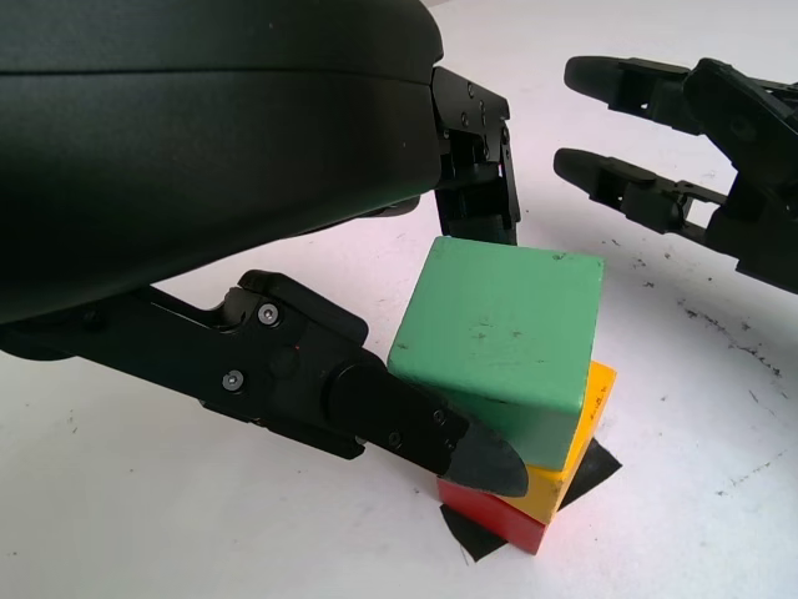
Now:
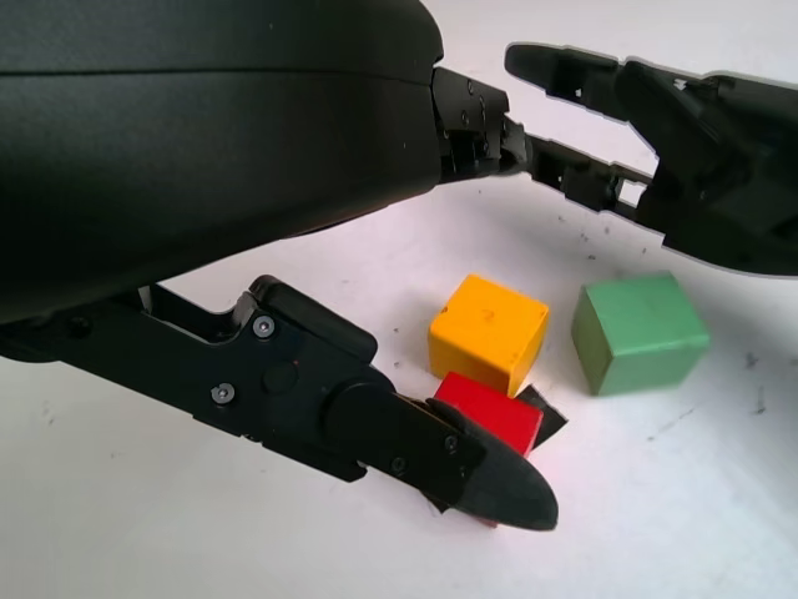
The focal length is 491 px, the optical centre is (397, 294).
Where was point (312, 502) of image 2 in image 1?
[335, 538]
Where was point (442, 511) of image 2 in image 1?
[475, 559]
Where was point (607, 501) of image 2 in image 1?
[669, 562]
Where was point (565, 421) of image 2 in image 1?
[619, 465]
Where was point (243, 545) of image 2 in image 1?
[259, 581]
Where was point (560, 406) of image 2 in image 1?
[613, 448]
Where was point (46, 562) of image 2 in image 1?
[55, 582]
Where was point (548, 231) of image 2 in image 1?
[601, 255]
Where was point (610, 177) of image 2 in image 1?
[677, 196]
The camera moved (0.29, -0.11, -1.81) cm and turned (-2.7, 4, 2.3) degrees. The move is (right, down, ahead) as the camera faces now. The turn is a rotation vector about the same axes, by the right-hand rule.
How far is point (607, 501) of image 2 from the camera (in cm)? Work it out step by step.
Match in image 1: (669, 562)
Lens distortion: small
With the camera's turn undone = (669, 562) rotated by (2.7, -4, -2.3) degrees = (630, 514)
Disparity in x = 630 - 607 = 23 px
Pixels from centre = 630 - 397 = 233 px
Depth = (focal length × move right - pixels from centre × move ahead) / disparity = (491 × 0.29 - 233 × (-1.81)) / 23 = (142.39 - (-421.73)) / 23 = 564.12 / 23 = 24.5 cm
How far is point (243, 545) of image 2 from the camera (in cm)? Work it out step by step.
Match in image 1: (259, 581)
Lens distortion: small
With the camera's turn undone = (259, 581) rotated by (2.7, -4, -2.3) degrees = (237, 562)
Disparity in y = 562 - 545 = 17 px
Pixels from centre = 562 - 294 = 268 px
Depth = (focal length × move down - pixels from centre × move ahead) / disparity = (491 × (-0.11) - 268 × (-1.81)) / 17 = (-54.01 - (-485.08)) / 17 = 431.07 / 17 = 25.4 cm
